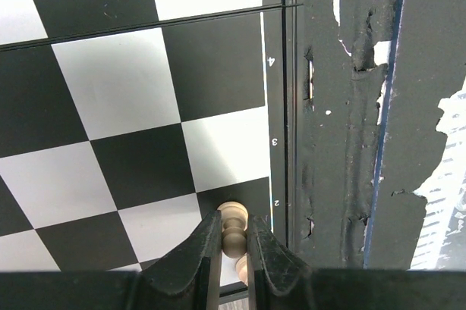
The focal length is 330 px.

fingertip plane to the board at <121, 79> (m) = 0.020
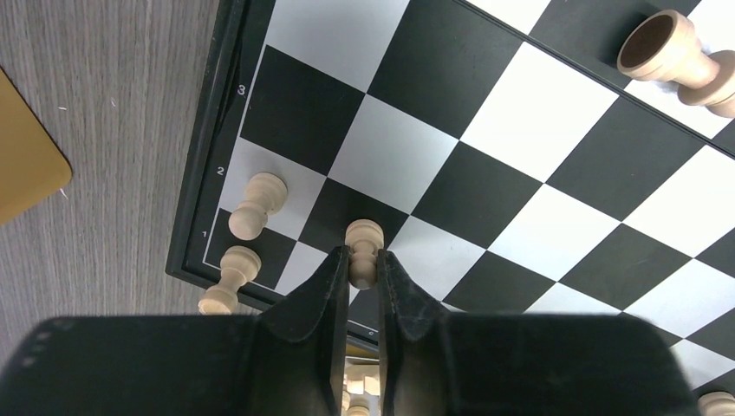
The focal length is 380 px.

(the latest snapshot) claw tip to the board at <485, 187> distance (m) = 0.055
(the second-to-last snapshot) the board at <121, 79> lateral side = left
